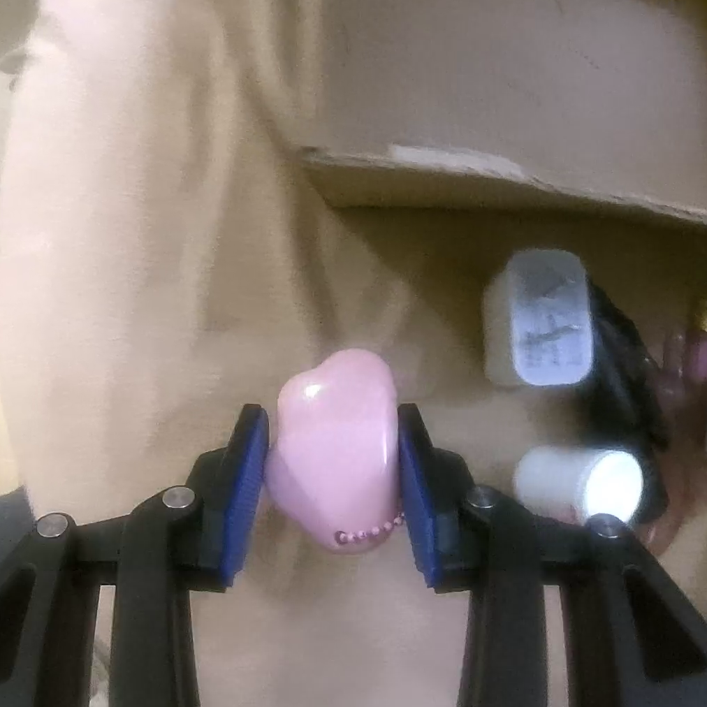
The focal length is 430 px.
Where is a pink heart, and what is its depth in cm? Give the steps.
Position in the image: (334, 450)
Opposite edges: (270, 449), (398, 449)
Size in pixels = 398 - 270 = 128 px
True size ~ 3.1 cm
Distance = focal length * true size / size in pixels = 430 * 3.1 / 128 = 10.4 cm
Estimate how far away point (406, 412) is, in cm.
10.9
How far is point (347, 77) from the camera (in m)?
0.161
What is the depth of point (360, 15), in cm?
15.8
